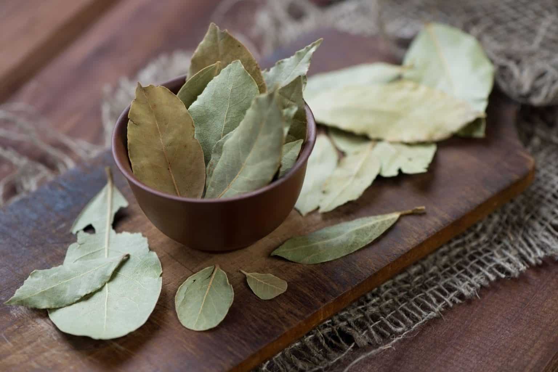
(1) Quick one: depth of the tan bay leaf at pixel 393,112?
1: 46.4 cm
2: 131.5 cm
3: 78.1 cm
4: 221.4 cm
Solution: 1
(2) Quick one: depth of the spot at 447,212?
1: 134.9 cm
2: 42.4 cm
3: 75.6 cm
4: 23.8 cm
Solution: 2
(3) Quick one: depth of the spot at 345,137?
1: 12.7 cm
2: 6.7 cm
3: 46.2 cm
4: 24.2 cm
Solution: 3
(4) Quick one: depth of the spot at 505,305?
1: 27.9 cm
2: 40.1 cm
Solution: 2
(5) Quick one: depth of the spot at 66,11?
1: 58.4 cm
2: 12.8 cm
3: 27.3 cm
Solution: 1
(6) Now find how far the spot at 505,305 is from the tan bay leaf at pixel 393,112.
1: 19.7 cm
2: 11.6 cm
Solution: 2
(7) Estimate, in the real 3D scene, the distance from the spot at 447,212 to the spot at 66,11.
1: 5.3 cm
2: 9.3 cm
3: 16.5 cm
4: 29.1 cm
Solution: 4
